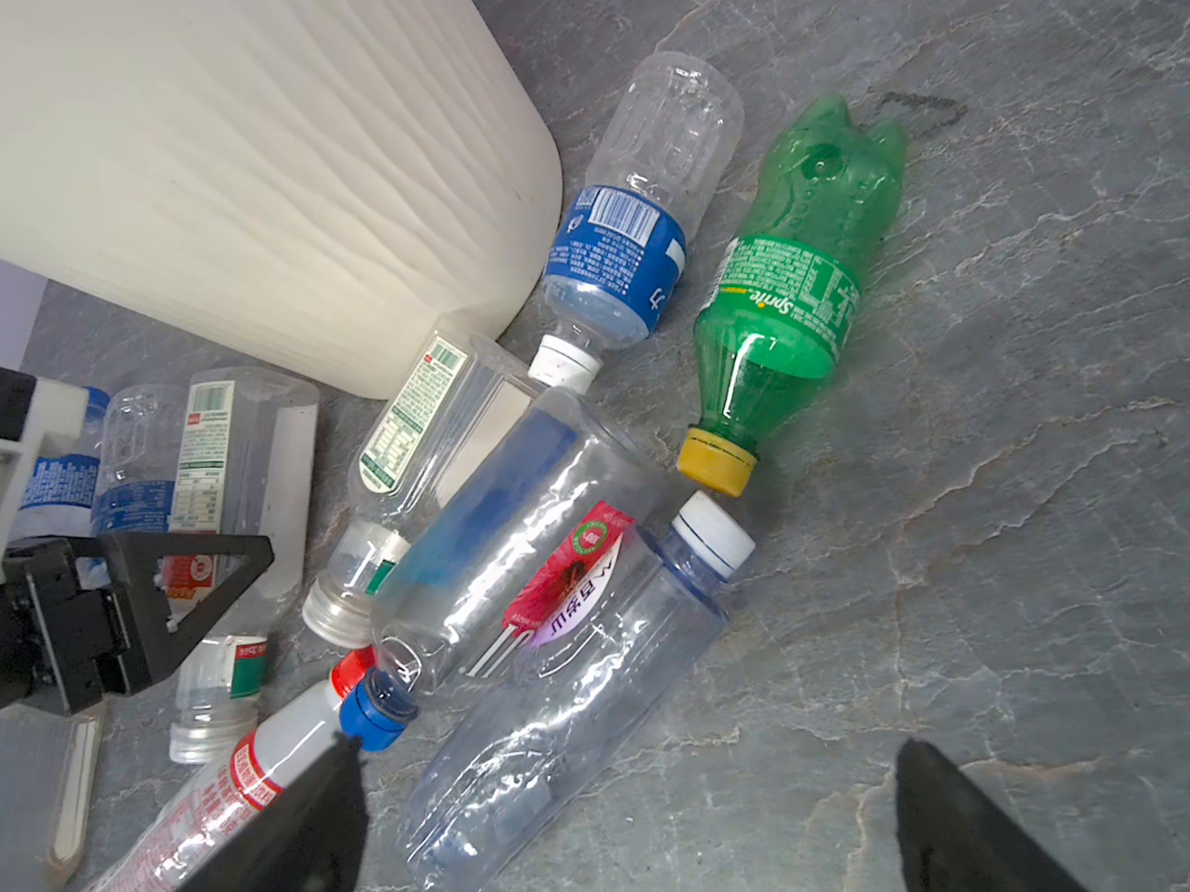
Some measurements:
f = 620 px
The green plastic bottle at [774, 323] is roughly 0.054 meters across.
The length of the green plastic bottle at [774, 323] is about 0.149 meters.
Given the green plastic bottle at [774, 323] and the blue-labelled bottle at [615, 261], the farther one from the lens is the blue-labelled bottle.
